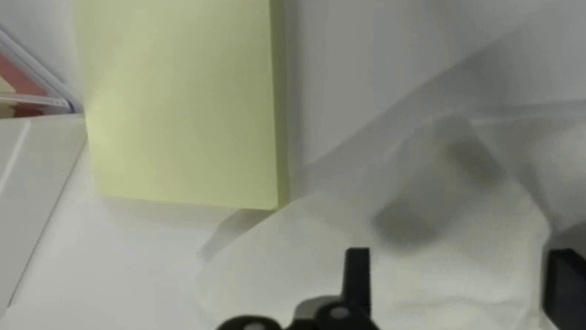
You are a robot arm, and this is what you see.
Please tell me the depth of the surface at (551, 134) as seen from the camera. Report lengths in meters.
0.147 meters
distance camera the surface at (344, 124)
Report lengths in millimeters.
178 millimeters
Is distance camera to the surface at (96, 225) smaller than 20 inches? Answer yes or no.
yes
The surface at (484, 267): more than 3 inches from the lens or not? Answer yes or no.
yes
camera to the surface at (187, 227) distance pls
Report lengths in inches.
8.4 inches
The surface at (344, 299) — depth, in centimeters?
13.1 centimeters
